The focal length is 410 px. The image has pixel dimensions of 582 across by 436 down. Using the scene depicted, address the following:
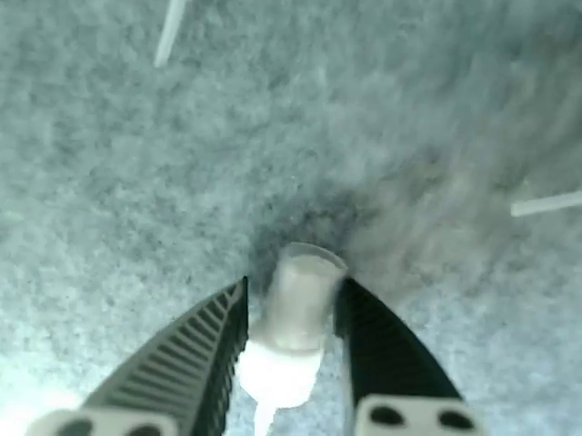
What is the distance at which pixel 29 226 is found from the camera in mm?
137

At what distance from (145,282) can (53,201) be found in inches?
1.56

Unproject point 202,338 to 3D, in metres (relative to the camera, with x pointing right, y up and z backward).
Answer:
(-0.021, -0.027, -0.096)

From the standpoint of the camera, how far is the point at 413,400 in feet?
0.242

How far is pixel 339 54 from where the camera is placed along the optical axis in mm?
112

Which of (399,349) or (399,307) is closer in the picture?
(399,349)

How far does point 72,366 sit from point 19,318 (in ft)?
0.088

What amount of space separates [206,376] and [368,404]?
33 mm

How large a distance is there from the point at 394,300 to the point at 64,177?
4.52 inches

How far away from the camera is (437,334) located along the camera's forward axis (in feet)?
0.479

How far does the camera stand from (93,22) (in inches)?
4.42

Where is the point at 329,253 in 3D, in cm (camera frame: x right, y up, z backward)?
(1.3, -1.0, -13.2)

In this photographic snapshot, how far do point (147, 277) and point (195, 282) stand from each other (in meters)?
0.017

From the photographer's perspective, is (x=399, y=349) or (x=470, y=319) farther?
(x=470, y=319)

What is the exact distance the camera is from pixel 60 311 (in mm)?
150

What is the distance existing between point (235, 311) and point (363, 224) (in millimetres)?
49

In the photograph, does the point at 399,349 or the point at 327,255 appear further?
the point at 327,255

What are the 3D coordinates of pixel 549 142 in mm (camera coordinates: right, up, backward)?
(74, 23, -118)

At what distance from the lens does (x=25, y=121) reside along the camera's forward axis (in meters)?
0.123

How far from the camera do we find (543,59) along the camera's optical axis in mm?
110

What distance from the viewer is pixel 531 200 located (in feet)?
0.412
